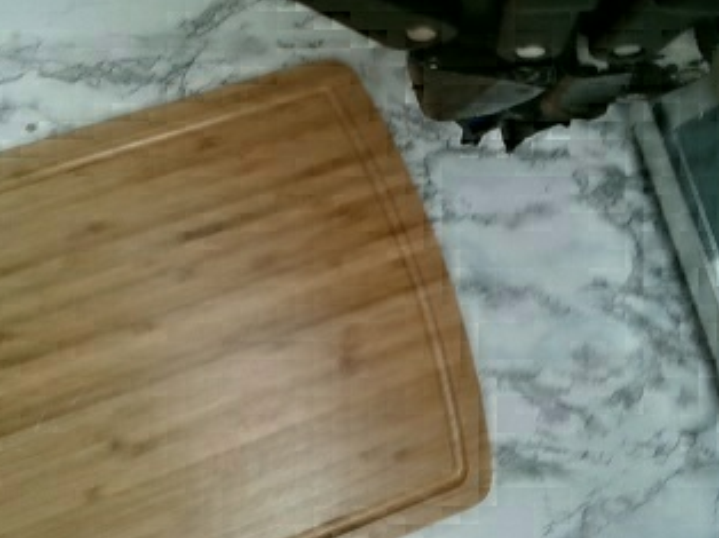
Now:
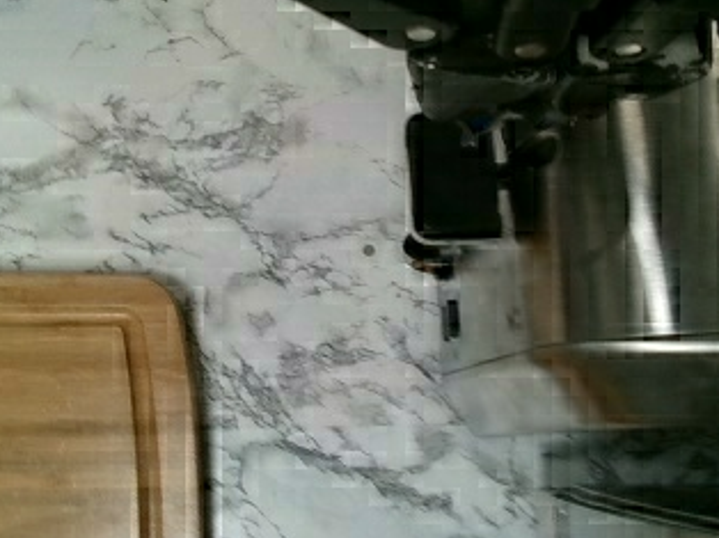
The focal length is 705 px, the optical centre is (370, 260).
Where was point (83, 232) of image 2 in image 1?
[261, 48]
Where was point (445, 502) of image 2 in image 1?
[569, 151]
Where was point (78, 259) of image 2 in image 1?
[265, 68]
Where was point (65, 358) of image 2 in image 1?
[295, 127]
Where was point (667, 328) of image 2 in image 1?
out of view
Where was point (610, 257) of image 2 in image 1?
out of view
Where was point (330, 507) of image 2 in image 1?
[498, 176]
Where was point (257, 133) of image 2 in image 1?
out of view
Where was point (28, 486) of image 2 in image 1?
[308, 214]
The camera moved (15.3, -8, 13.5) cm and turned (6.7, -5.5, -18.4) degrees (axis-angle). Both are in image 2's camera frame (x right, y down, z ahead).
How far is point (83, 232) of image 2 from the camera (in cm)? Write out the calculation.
In image 1: (261, 48)
Lens distortion: small
Corrected for the turn = (261, 48) rotated by (-6.7, 5.5, 18.4) degrees = (387, 123)
Disparity in x = 387 - 83 = 304 px
Pixels from centre = 387 - 370 = 17 px
Depth = (focal length * move right - pixels from centre * move ahead) / disparity = (705 * 15.3 - 17 * 13.5) / 304 = (10786.5 - 229.5) / 304 = 10557 / 304 = 34.7 cm
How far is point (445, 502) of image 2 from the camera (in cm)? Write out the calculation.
In image 1: (569, 151)
Lens distortion: small
Corrected for the turn = (569, 151) rotated by (-6.7, 5.5, 18.4) degrees = (654, 312)
Disparity in x = 654 - 445 = 209 px
Pixels from centre = 654 - 370 = 284 px
Depth = (focal length * move right - pixels from centre * move ahead) / disparity = (705 * 15.3 - 284 * 13.5) / 209 = (10786.5 - 3834) / 209 = 6952.5 / 209 = 33.3 cm
